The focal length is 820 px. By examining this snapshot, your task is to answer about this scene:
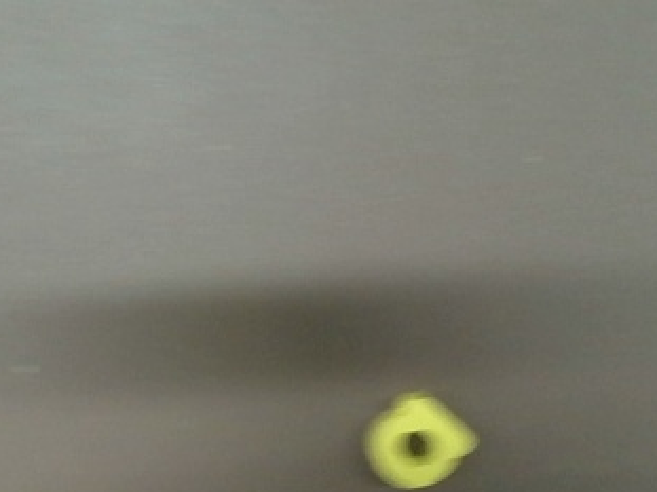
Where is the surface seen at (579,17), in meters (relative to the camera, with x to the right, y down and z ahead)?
(0.069, -0.063, 0.250)

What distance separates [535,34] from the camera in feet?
0.814

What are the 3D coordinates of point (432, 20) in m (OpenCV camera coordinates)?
(0.028, -0.062, 0.243)

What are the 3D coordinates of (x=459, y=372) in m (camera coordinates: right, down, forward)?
(0.039, 0.039, 0.254)

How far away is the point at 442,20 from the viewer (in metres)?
0.244

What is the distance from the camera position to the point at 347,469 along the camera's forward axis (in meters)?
0.251

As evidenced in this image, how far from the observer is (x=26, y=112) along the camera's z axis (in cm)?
22.7

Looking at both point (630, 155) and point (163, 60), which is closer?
point (163, 60)

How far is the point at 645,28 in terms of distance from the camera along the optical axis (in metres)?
0.253

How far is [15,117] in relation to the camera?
227mm

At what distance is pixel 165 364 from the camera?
0.785ft

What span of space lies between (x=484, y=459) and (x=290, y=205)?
0.327 feet

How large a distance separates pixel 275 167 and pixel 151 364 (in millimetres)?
68

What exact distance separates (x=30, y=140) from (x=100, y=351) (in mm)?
64

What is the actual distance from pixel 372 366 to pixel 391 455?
27 mm

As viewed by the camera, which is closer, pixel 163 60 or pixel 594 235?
pixel 163 60

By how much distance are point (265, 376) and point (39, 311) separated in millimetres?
70

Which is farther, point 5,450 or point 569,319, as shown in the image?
point 569,319

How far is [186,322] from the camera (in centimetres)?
23.9

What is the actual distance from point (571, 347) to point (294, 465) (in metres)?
0.092

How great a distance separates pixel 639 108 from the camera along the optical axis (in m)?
0.255
